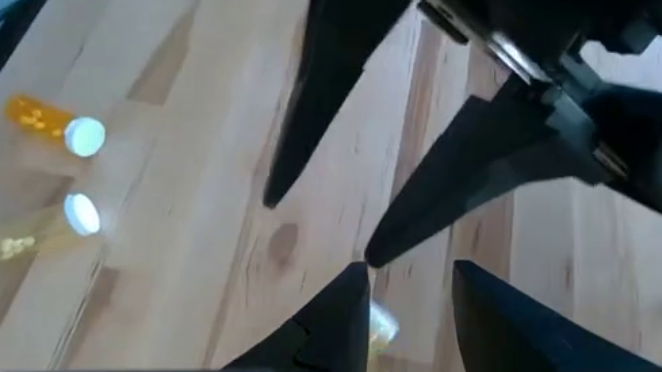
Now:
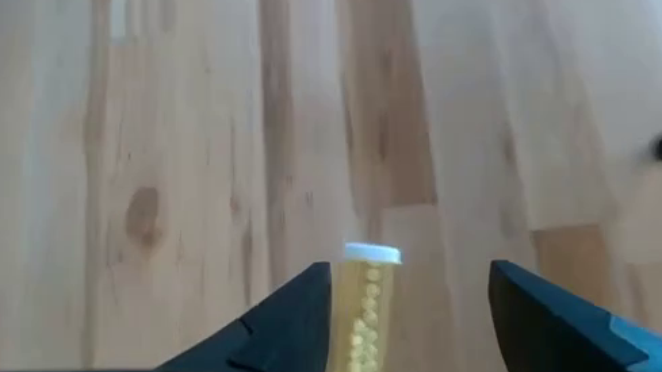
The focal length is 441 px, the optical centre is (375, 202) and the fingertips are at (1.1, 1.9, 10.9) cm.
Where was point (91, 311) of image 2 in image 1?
[226, 302]
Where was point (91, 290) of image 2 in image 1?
[230, 286]
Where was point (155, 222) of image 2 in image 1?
[290, 253]
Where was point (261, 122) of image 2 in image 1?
[388, 202]
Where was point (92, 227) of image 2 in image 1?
[243, 238]
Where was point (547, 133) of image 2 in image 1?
[599, 269]
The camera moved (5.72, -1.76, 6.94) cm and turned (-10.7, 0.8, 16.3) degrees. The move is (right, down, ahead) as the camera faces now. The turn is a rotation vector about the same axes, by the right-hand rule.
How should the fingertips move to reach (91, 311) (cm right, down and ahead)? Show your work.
Match in image 1: (226, 302)
Lens distortion: small
Without the rotation = (226, 302) rotated by (10.7, -0.8, -16.3) degrees = (246, 257)
Parallax in x = 246 - 91 = 155 px
Pixels from centre = 246 - 375 = -129 px
Depth = (focal length * move right - pixels from centre * move ahead) / parallax = (441 * 5.72 - (-129) * 6.94) / 155 = (2522.52 - (-895.26)) / 155 = 3417.78 / 155 = 22.1 cm
Right of the camera ≈ -14.5 cm
Down from the camera ≈ 5.5 cm
From the fingertips = (right, down, depth) - fingertips = (-14.5, 5.5, 22.1) - (1.1, 1.9, 10.9) = (-15.6, 3.6, 11.2) cm
Would closing now pinch that exact spot? no
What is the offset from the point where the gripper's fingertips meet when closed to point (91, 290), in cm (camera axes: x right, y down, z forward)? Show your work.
Match in image 1: (230, 286)
Lens distortion: small
Without the rotation = (230, 286) rotated by (10.7, -0.8, -16.3) degrees = (244, 241)
Parallax in x = 244 - 91 = 153 px
Pixels from centre = 244 - 375 = -131 px
Depth = (focal length * move right - pixels from centre * move ahead) / parallax = (441 * 5.72 - (-131) * 6.94) / 153 = (2522.52 - (-909.14)) / 153 = 3431.66 / 153 = 22.4 cm
Right of the camera ≈ -14.6 cm
Down from the camera ≈ 4.5 cm
From the fingertips = (right, down, depth) - fingertips = (-14.6, 4.5, 22.4) - (1.1, 1.9, 10.9) = (-15.7, 2.6, 11.5) cm
Would closing now pinch that exact spot? no
